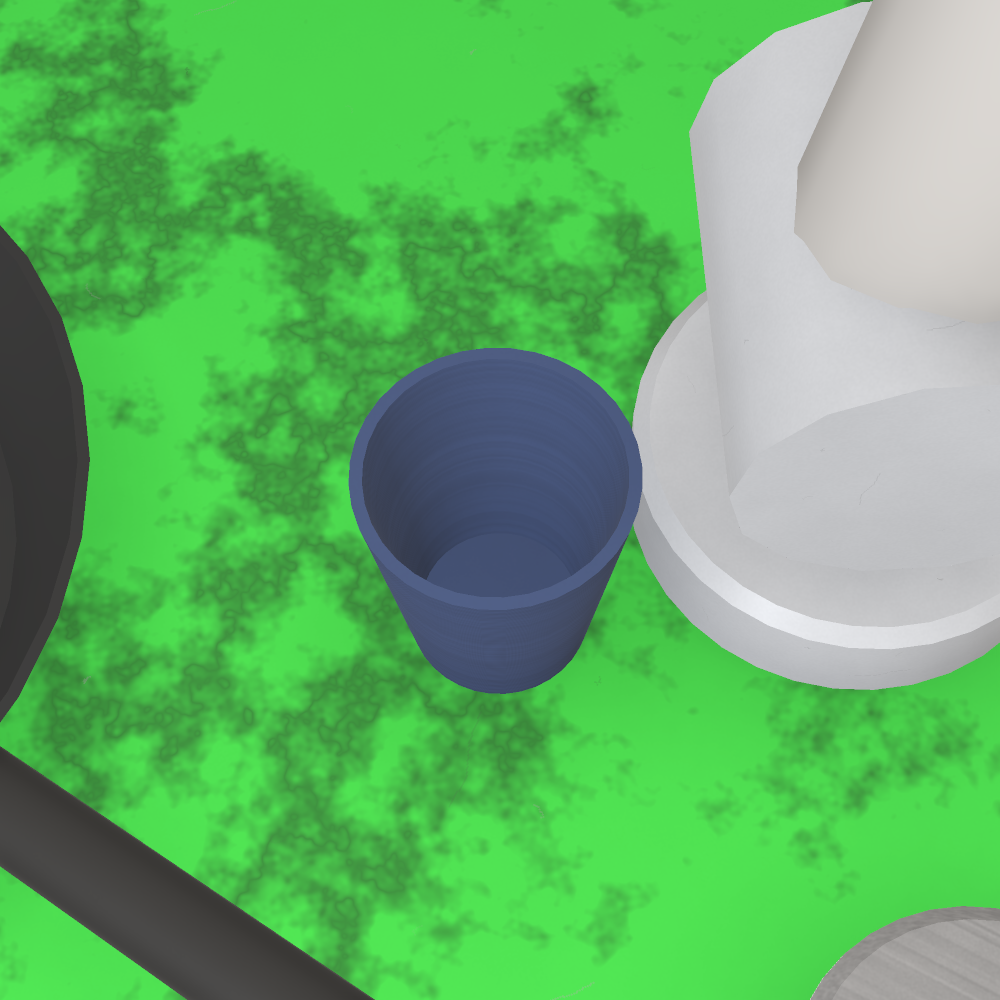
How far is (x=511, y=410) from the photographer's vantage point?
0.480m

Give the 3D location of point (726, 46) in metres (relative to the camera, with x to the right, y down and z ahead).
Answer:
(0.067, -0.134, 0.599)

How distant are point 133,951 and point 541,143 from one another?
267 mm

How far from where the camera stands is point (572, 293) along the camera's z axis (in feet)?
1.842

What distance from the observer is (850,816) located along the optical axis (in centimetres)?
49.4

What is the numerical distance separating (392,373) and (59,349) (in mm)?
94

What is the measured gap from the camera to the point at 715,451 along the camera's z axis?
0.500m

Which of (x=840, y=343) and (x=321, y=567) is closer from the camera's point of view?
(x=840, y=343)

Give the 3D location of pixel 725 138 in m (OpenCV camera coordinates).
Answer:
(0.049, -0.079, 0.441)

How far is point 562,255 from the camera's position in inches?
22.33

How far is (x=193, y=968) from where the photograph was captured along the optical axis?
423 millimetres

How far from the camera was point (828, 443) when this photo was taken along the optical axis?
1.329 feet

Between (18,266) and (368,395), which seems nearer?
(18,266)

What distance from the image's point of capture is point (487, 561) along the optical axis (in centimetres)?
52.1

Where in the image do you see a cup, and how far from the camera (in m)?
[496,509], 0.516 m

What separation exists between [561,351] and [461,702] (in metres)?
0.105

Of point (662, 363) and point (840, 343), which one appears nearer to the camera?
point (840, 343)

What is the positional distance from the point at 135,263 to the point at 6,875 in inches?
6.94
